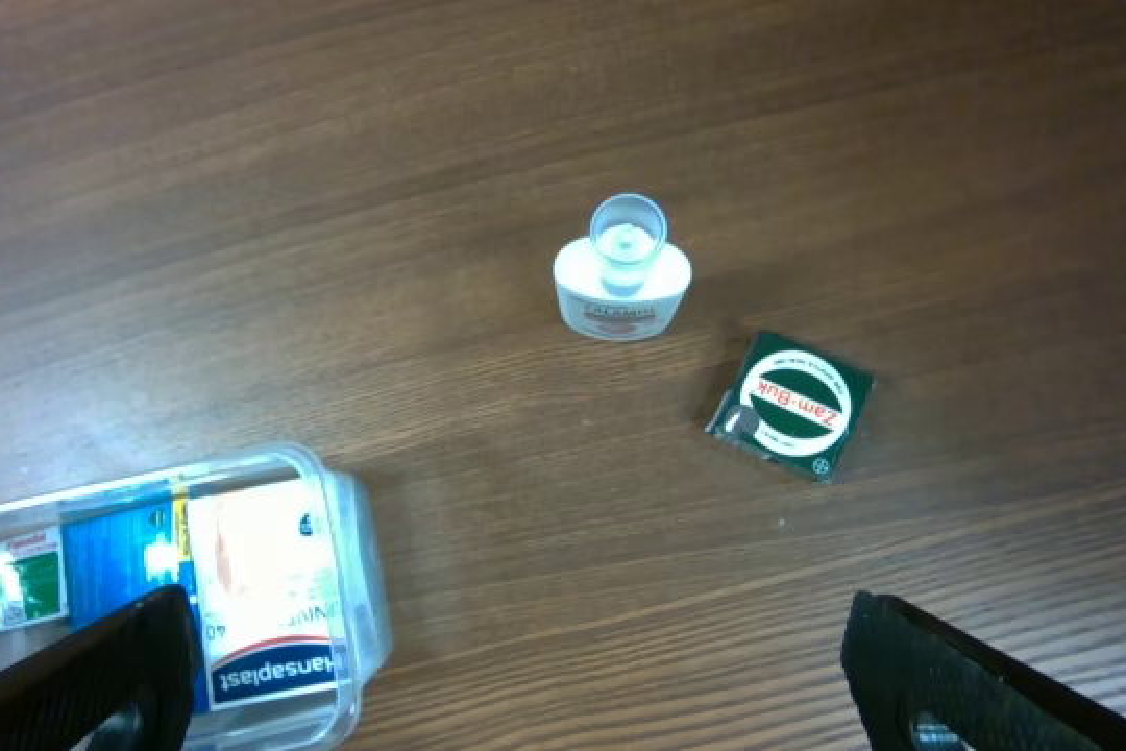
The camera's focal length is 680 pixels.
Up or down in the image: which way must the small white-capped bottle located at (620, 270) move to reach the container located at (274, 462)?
Down.
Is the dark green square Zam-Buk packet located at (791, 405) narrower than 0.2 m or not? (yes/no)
Yes.
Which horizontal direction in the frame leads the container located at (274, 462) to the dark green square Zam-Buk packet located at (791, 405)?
Right.
